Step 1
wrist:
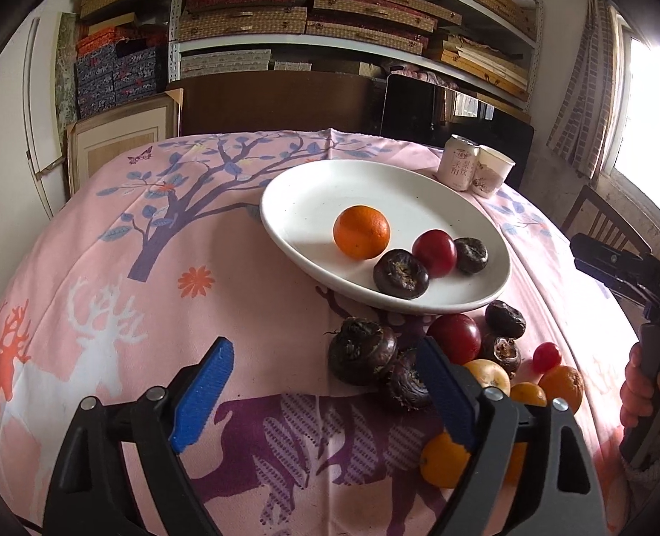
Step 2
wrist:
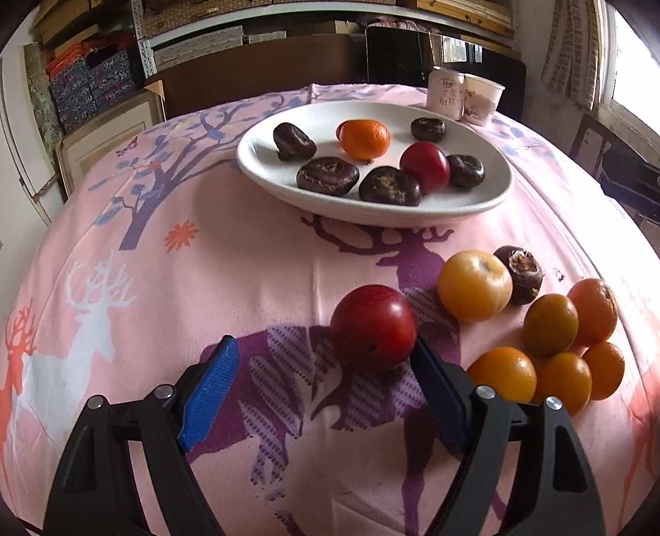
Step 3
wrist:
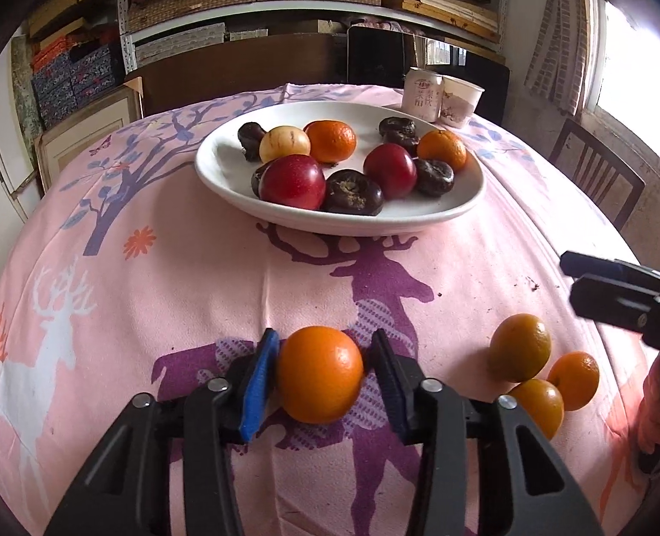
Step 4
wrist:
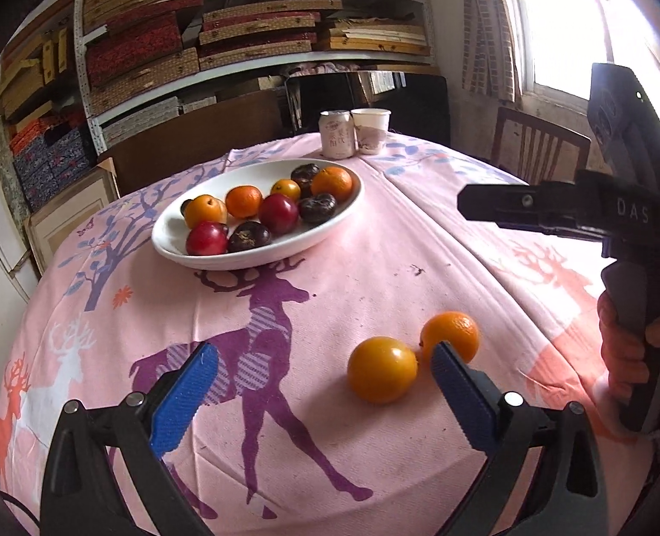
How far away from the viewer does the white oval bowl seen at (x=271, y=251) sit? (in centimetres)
19.9
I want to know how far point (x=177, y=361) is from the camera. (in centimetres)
16.3
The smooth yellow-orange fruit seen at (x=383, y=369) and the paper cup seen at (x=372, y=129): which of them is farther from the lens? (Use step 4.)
paper cup
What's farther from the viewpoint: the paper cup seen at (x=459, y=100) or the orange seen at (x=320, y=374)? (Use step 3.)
paper cup
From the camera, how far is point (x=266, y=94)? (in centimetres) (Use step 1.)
87.8
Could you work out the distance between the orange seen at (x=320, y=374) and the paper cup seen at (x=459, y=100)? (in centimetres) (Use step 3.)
43.7
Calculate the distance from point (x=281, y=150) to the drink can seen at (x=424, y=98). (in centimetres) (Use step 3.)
29.3
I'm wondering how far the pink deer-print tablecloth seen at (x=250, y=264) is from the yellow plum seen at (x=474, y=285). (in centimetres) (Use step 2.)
13.0
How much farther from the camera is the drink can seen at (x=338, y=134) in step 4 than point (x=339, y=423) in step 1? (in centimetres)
29.6
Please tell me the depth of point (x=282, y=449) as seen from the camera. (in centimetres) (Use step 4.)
11.7
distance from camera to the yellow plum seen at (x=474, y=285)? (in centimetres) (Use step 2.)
11.3
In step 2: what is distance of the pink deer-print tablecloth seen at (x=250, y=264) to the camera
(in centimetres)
16.2
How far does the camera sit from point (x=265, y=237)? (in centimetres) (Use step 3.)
16.9
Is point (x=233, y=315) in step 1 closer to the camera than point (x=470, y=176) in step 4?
yes
